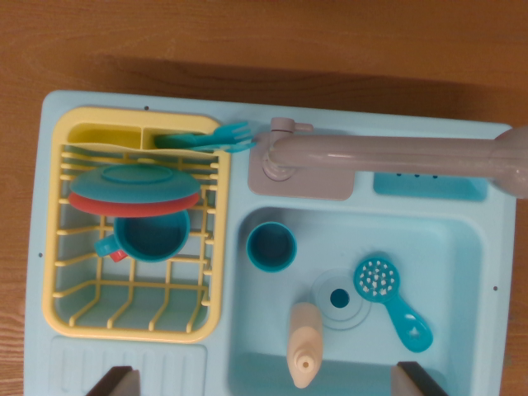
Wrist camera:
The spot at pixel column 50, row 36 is 0.0 centimeters above the tabletop.
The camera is 51.3 centimeters above the tabletop.
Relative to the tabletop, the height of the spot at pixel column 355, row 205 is 10.1 centimeters.
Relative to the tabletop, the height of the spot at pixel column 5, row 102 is 0.0 centimeters.
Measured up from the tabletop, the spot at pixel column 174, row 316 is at 7.0 centimeters.
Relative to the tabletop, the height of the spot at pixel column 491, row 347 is 9.6 centimeters.
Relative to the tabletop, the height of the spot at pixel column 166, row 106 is 10.1 centimeters.
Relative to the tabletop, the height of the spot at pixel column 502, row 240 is 10.0 centimeters.
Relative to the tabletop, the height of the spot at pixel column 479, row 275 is 9.3 centimeters.
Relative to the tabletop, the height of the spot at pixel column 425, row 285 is 3.9 centimeters.
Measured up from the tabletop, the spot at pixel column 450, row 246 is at 4.4 centimeters.
